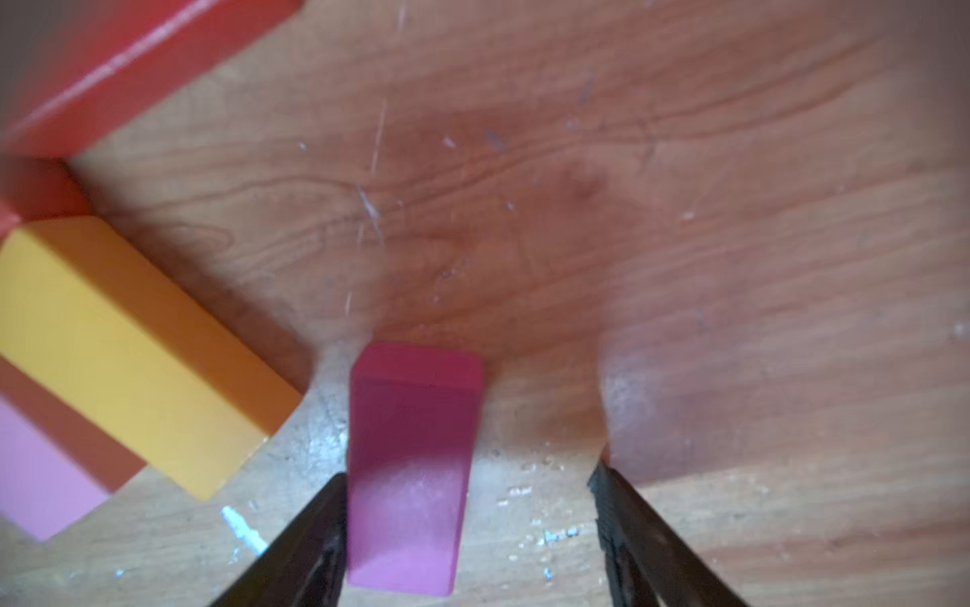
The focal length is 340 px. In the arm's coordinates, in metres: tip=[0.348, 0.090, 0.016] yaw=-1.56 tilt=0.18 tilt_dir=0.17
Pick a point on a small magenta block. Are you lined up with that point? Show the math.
Small magenta block: pixel (411, 462)
Going straight down, the gripper lands at: (477, 477)
Gap right in the picture ~ -0.015 m
Gap up in the picture ~ 0.018 m
Picture right, in the arm's axes = (cos(yaw), sin(yaw)) = (cos(-1.56), sin(-1.56)) = (0.011, -1.000)
Picture up, in the arm's axes = (-sin(yaw), cos(yaw)) = (1.000, 0.011)
Move = gap right * picture right + gap up * picture up = -0.015 * (0.011, -1.000) + 0.018 * (1.000, 0.011) = (0.018, 0.015) m
Target = tip + move = (0.348, 0.090) + (0.018, 0.015) = (0.366, 0.105) m
Distance to move = sqrt(0.018**2 + 0.015**2) = 0.023 m
Lined up (within 0.02 m)? 0.023 >= 0.02, so no
